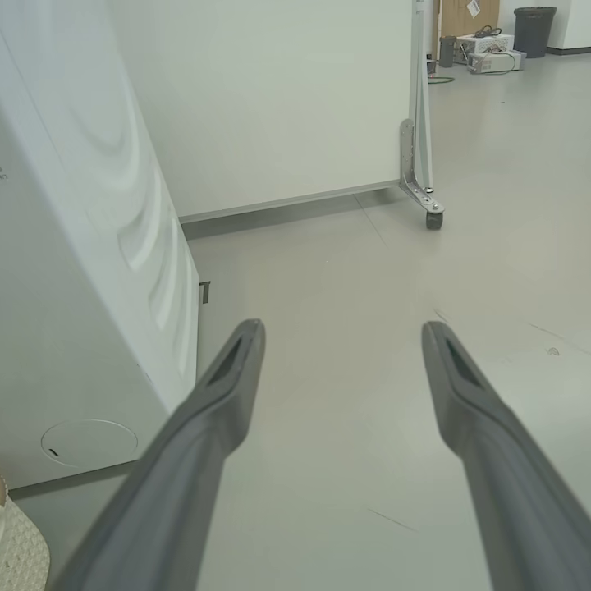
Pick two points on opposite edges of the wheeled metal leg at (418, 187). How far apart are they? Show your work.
True size ≈ 25.5 cm
Endpoints: (399, 134), (433, 228)
Apparent size = sqrt((433 - 399)^2 + (228 - 134)^2) = 100 px
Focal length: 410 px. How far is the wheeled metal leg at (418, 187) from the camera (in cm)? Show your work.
Depth = focal length * true size / apparent size = 410 * 25.5 / 100 = 104.5 cm
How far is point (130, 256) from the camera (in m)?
0.465
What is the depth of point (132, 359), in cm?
42.7
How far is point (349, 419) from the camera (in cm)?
59.1
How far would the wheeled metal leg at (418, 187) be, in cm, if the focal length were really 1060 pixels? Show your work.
Depth = focal length * true size / apparent size = 1060 * 25.5 / 100 = 270.3 cm
